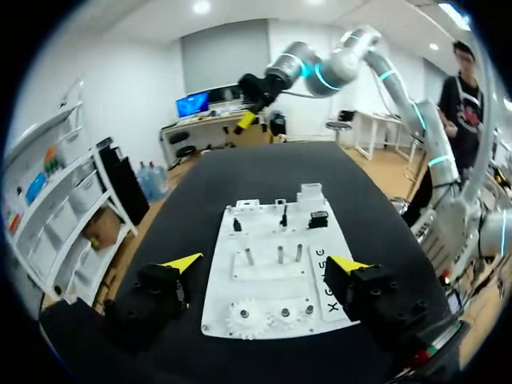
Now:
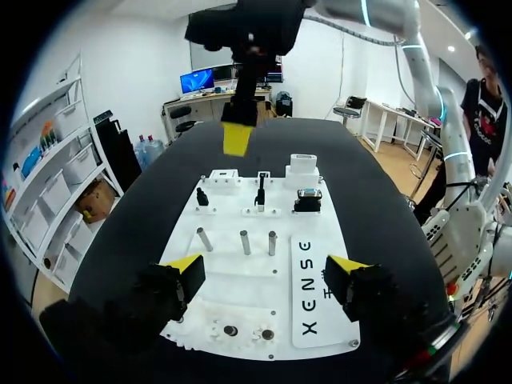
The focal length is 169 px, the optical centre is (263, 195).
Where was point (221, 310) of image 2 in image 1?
[270, 304]
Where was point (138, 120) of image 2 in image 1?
[137, 146]
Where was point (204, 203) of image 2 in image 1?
[238, 229]
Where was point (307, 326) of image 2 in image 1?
[331, 305]
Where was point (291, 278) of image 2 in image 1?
[314, 275]
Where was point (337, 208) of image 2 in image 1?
[339, 221]
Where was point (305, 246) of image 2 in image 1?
[320, 252]
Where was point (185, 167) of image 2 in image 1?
[207, 197]
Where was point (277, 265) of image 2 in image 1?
[303, 267]
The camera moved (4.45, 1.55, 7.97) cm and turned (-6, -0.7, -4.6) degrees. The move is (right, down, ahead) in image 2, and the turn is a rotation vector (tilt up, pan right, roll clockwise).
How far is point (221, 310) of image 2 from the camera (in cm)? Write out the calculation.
Match in image 1: (270, 304)
Lens distortion: too large to triangulate
Depth by eye ≈ 14.3 cm
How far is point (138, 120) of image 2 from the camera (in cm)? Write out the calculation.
Match in image 1: (137, 146)
Lens distortion: too large to triangulate
Depth by eye ≈ 161.7 cm
